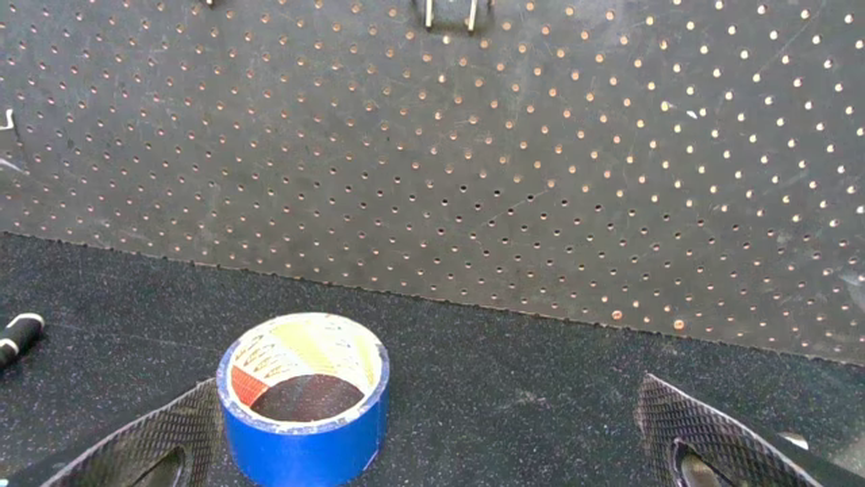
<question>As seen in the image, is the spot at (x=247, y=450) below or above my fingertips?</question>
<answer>below</answer>
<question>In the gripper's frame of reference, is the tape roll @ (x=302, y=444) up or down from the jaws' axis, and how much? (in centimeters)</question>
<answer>down: 10.8 cm</answer>
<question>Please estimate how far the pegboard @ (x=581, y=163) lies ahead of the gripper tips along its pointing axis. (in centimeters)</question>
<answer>23.9 cm</answer>
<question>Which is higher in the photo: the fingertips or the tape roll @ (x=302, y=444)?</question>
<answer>the fingertips</answer>
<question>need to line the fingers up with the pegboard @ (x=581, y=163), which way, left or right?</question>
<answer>right</answer>
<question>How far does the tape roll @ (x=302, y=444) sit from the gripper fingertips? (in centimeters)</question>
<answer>14.1 cm</answer>
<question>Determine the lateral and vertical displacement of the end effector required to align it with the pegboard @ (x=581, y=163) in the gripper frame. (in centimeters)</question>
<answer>right: 10.5 cm and down: 2.4 cm</answer>
